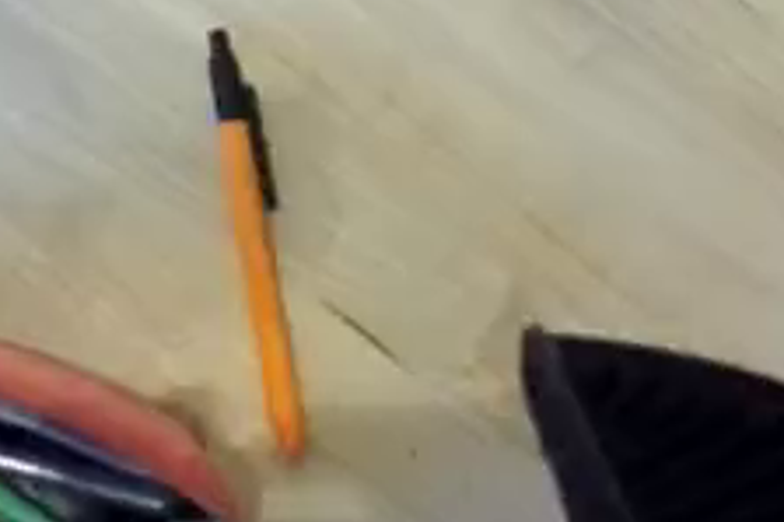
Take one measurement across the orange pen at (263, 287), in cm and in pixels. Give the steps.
Real span ≈ 14.4 cm
Opposite edges: (228, 38), (288, 458)
Apparent span = sqrt((288 - 228)^2 + (458 - 38)^2) = 424 px
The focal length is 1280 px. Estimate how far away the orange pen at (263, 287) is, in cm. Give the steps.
Distance from the camera = focal length * real span / apparent span = 1280 * 14.4 / 424 = 43.5 cm
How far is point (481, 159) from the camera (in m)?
0.437
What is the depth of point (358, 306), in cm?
43.1
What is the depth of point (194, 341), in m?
0.432
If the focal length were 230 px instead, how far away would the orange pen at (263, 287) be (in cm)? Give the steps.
Distance from the camera = focal length * real span / apparent span = 230 * 14.4 / 424 = 7.8 cm
